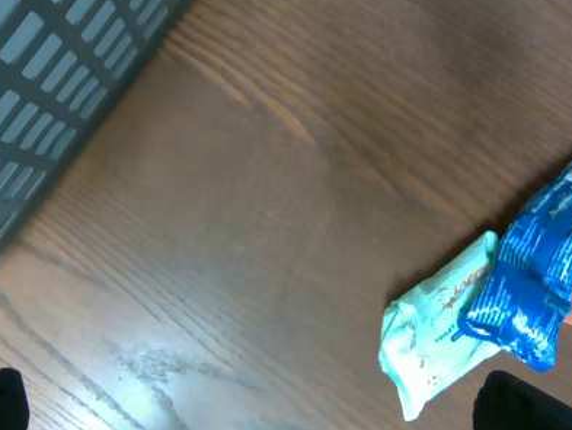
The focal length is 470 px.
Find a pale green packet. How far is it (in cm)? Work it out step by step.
Pixel: (430, 353)
Edge pixels: (417, 286), (478, 361)
Size in pixels = √((478 − 417)² + (361 − 286)²) = 97 px
Physical size ≈ 6.5 cm
Depth = focal length × physical size / size in pixels = 470 × 6.5 / 97 = 31.5 cm
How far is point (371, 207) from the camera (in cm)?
36.7
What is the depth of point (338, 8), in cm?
37.8
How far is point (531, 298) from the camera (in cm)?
30.5
